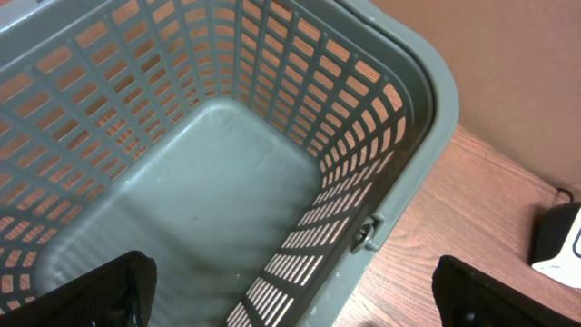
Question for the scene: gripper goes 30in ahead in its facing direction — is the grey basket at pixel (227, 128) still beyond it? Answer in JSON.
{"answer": false}

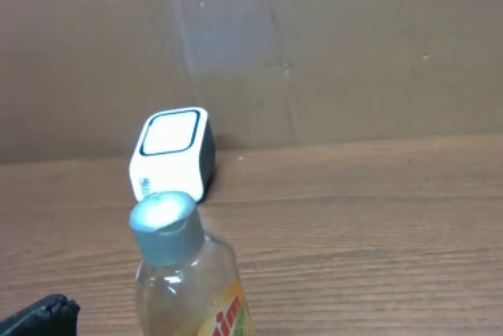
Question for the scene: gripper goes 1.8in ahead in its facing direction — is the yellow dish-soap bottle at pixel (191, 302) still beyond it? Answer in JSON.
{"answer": true}

